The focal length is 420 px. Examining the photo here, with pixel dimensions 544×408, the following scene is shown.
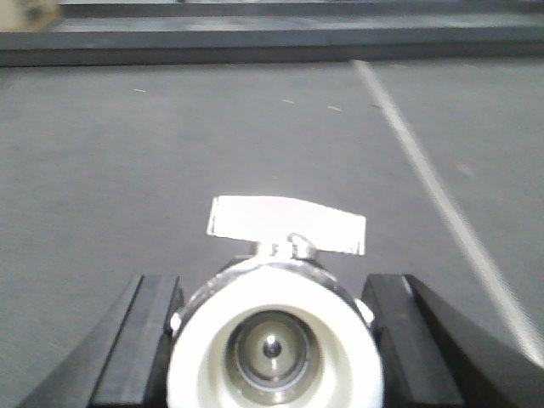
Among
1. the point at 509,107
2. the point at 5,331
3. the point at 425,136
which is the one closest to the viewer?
the point at 5,331

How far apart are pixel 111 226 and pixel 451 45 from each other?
95.8 centimetres

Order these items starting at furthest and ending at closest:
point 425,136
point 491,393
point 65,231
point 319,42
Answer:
point 319,42 → point 425,136 → point 65,231 → point 491,393

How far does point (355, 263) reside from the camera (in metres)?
0.568

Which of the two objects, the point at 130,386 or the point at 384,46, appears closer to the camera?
the point at 130,386

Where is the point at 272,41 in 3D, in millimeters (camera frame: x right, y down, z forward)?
(2, -364, 1030)

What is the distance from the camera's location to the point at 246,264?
0.337 feet

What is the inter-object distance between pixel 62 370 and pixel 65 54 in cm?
101.5

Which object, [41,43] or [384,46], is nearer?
[41,43]

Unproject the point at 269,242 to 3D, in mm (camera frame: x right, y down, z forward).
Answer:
(-1, 16, 128)

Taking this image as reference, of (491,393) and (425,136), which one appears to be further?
(425,136)

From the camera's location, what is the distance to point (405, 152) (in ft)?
2.512

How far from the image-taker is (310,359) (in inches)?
3.98

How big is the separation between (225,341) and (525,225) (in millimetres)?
666

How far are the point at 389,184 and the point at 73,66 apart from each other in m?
0.747

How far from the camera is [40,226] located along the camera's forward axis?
23.58 inches

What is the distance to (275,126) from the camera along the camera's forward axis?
32.09 inches

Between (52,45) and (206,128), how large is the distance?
1.361 feet

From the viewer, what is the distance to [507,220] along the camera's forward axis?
641 mm

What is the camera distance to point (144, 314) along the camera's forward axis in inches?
3.67

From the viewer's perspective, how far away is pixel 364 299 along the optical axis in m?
0.103

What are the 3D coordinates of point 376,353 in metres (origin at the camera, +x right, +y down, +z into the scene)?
(0.022, 0.034, 0.088)

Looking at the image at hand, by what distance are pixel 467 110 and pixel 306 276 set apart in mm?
907
